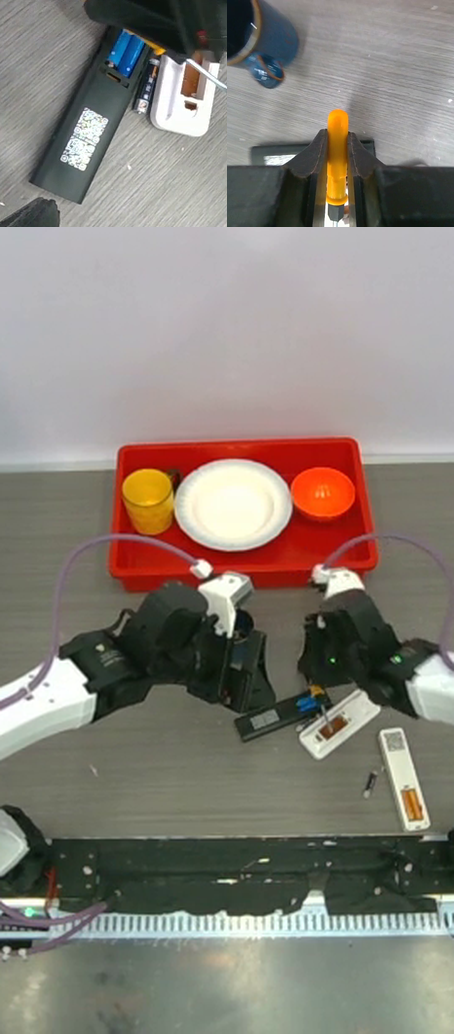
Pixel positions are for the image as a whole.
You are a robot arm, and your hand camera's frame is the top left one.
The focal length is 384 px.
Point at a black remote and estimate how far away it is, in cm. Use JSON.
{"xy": [84, 133], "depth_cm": 26.3}
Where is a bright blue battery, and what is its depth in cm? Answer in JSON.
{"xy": [129, 52], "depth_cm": 27.6}
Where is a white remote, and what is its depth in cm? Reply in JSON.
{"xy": [181, 99], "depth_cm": 29.0}
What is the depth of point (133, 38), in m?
0.278
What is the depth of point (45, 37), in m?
0.261
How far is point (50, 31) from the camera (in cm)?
26.2
